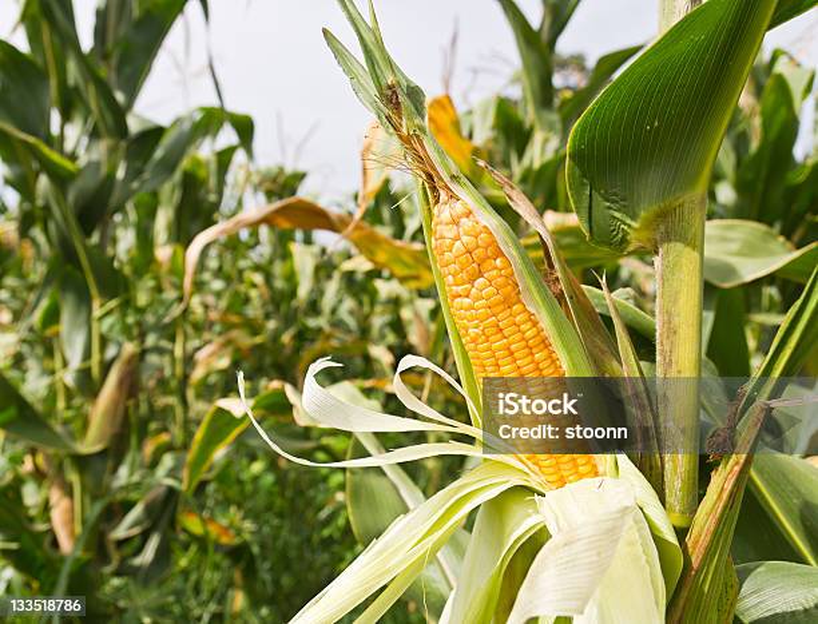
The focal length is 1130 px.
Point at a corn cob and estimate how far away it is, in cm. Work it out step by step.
Location: (496, 317)
Endpoints: (440, 199), (574, 480)
Size in the image = √((574 - 440)² + (480 - 199)²) = 311 px
Actual size ≈ 15.5 cm
Distance = focal length · actual size / size in the image = 1130 · 15.5 / 311 = 56.3 cm
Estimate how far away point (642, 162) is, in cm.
52.1
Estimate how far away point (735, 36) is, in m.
0.496
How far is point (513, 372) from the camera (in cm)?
57.0
